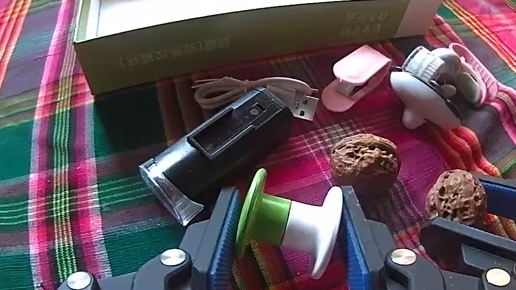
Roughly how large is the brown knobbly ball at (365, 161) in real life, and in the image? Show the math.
Actual size ≈ 2.5 cm
Opposite edges: (365, 133), (365, 193)
Size in the image = 193 − 133 = 60 px
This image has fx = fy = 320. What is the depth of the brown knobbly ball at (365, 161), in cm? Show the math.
Depth = focal length × actual size ÷ size in the image = 320 × 2.5 ÷ 60 = 13.3 cm
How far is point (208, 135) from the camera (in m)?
0.124
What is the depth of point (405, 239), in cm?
12.5
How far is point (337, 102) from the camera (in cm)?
16.5
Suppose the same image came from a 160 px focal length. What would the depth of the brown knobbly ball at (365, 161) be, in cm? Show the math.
Depth = focal length × actual size ÷ size in the image = 160 × 2.5 ÷ 60 = 6.7 cm
